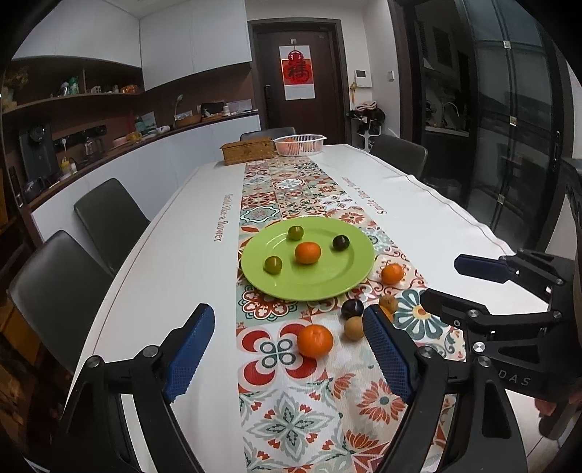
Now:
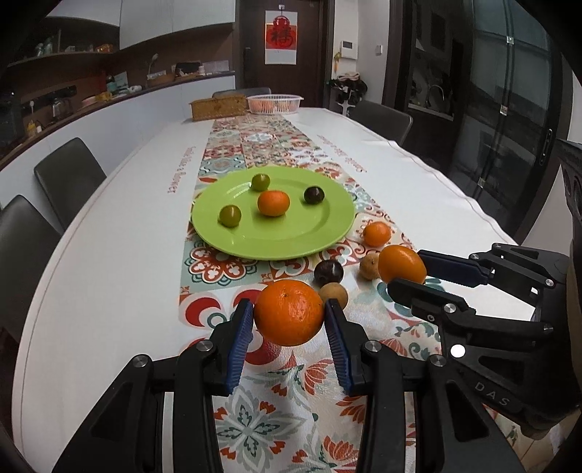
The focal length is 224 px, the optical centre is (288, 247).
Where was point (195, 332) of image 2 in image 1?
[250, 356]
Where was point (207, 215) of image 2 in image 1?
[254, 264]
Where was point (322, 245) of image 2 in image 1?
[348, 286]
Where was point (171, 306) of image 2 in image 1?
[229, 337]
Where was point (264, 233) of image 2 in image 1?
[302, 278]
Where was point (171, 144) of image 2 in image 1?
[209, 190]
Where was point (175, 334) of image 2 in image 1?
[235, 358]
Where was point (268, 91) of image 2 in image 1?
[293, 132]
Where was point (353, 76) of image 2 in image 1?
[370, 106]
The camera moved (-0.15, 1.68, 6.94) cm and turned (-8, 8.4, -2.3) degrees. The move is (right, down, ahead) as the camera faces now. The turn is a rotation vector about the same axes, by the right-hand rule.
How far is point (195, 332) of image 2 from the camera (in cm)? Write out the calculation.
In image 1: (250, 356)
Lens distortion: too large to triangulate
Estimated depth ≈ 18.0 cm
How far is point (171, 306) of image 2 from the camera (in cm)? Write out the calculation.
In image 1: (229, 337)
Lens distortion: too large to triangulate
Estimated depth ≈ 19.8 cm
